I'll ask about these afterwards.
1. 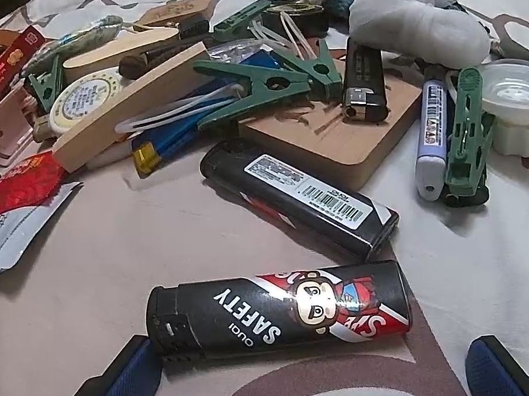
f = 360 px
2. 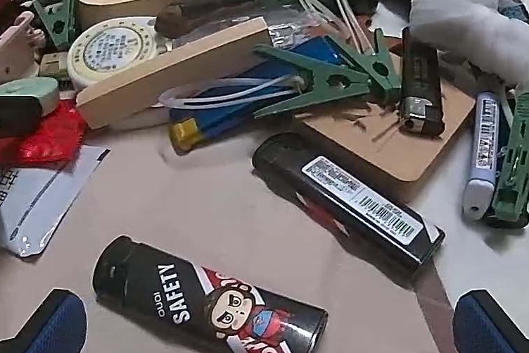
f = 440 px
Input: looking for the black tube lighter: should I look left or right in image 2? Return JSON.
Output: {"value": "right"}
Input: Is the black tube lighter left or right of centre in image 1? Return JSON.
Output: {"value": "right"}
